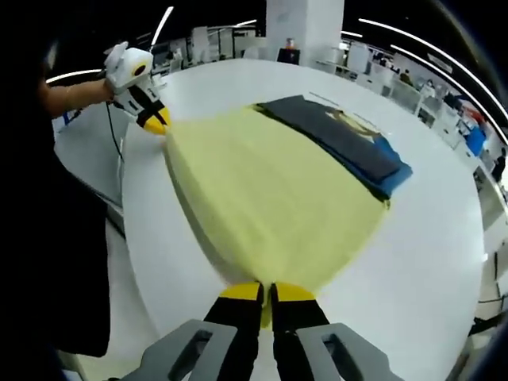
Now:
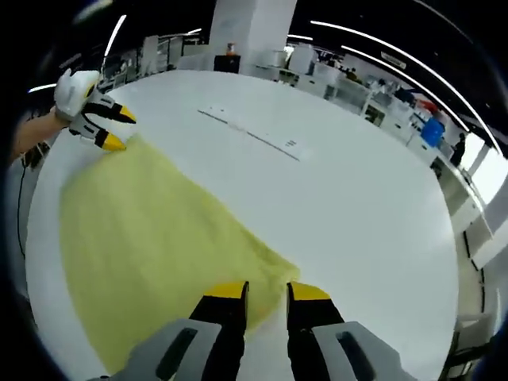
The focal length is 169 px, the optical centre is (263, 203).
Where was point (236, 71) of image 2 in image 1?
[297, 64]
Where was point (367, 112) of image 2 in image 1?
[419, 115]
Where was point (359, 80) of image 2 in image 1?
[411, 82]
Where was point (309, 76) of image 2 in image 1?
[366, 75]
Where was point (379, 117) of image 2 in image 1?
[429, 121]
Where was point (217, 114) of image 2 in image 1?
[329, 99]
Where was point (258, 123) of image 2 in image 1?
[357, 110]
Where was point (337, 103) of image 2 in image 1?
[394, 102]
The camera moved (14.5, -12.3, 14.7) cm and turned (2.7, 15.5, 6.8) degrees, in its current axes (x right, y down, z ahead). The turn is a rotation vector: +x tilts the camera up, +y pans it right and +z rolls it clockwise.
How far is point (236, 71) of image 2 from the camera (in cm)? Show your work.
In image 1: (297, 64)
Lens distortion: too large to triangulate
Depth by eye ≈ 188.7 cm
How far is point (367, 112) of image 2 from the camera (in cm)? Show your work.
In image 1: (419, 115)
Lens distortion: too large to triangulate
Depth by eye ≈ 149.1 cm
